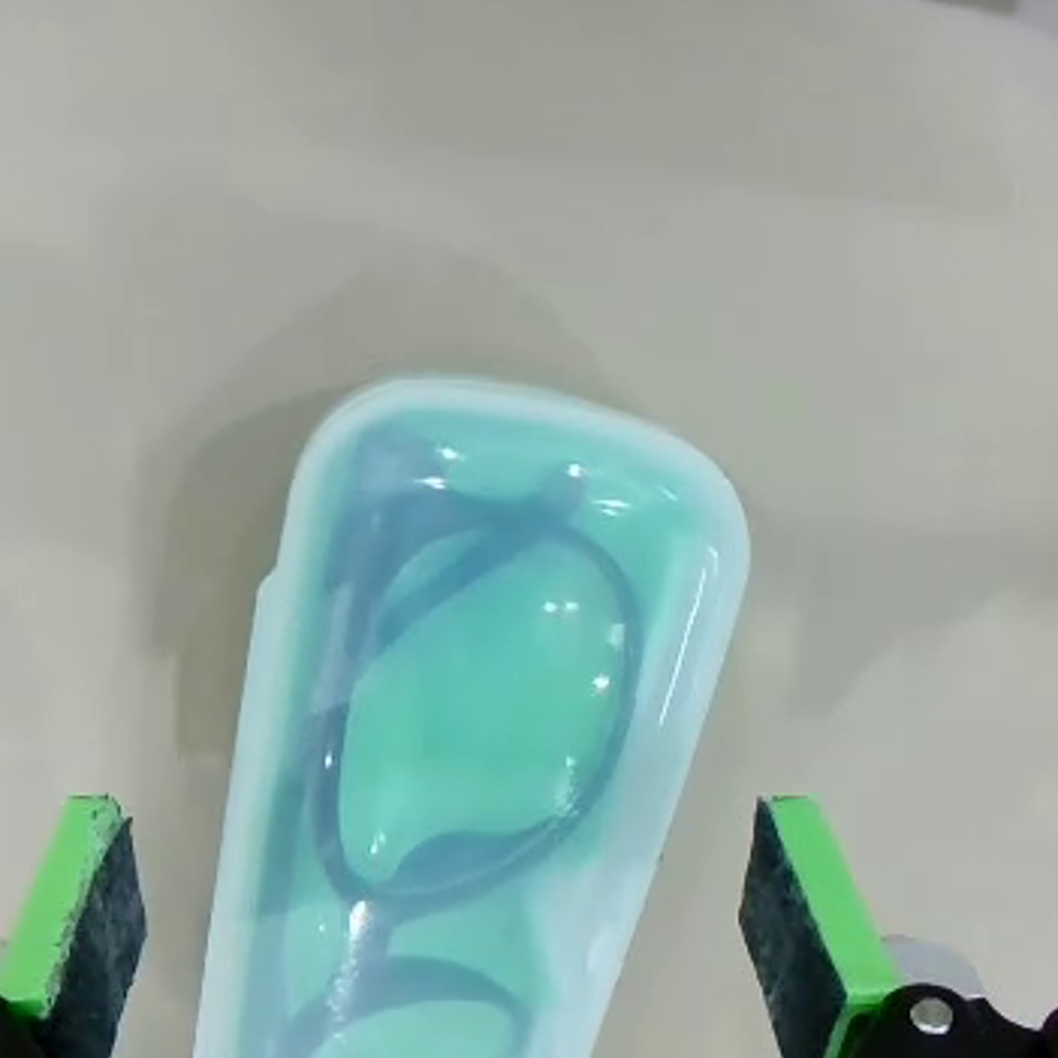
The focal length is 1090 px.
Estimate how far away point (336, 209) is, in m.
0.15
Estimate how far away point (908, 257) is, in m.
0.16
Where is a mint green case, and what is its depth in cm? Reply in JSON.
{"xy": [501, 589], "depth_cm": 16.4}
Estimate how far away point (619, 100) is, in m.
0.15
